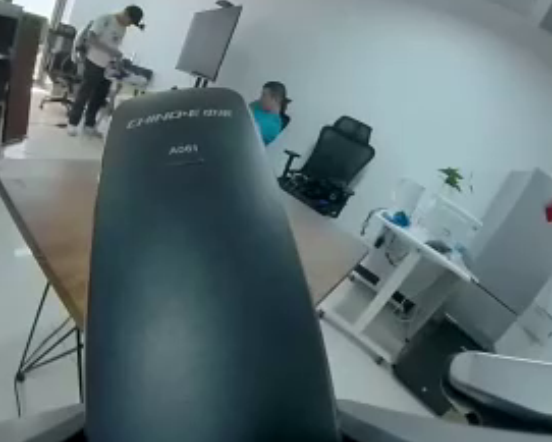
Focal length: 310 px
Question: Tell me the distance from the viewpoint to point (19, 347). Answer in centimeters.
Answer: Maybe 71.3 centimeters.

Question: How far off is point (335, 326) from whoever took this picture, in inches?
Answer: I'd say 71.2 inches.

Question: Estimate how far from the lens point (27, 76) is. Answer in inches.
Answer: Somewhere near 53.7 inches.

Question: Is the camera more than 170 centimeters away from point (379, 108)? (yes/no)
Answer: yes

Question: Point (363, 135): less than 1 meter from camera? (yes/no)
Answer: no

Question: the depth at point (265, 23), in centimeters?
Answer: Looks like 274.9 centimeters.

